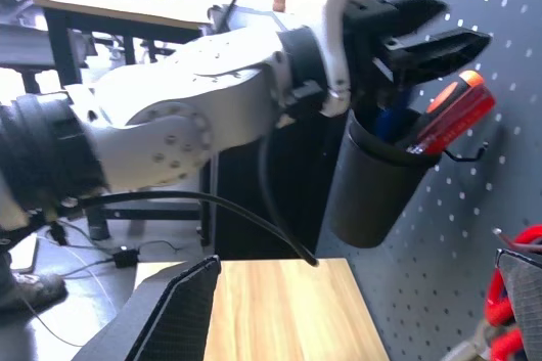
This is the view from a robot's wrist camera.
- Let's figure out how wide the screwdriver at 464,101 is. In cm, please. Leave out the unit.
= 3.2
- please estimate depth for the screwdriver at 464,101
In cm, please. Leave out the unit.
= 28.7
